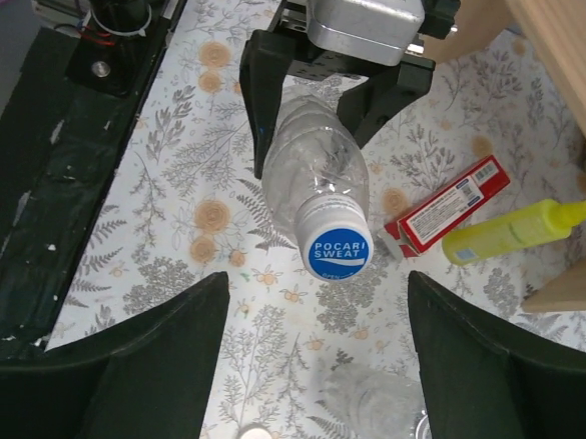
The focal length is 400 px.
Q: If you want to line up with the yellow squeeze bottle at 546,221, is it a left or a right move?
A: Right
Q: Are my fingertips within 4 inches of the labelled bottle at 315,171? Return a boolean.
A: True
Q: How far must the jaws travel forward to reach the level of the yellow squeeze bottle at 546,221?
A: 6.8 inches
Q: If I'm looking through this camera, how far away is the wide white cap at 333,234?
A: 6.0 inches
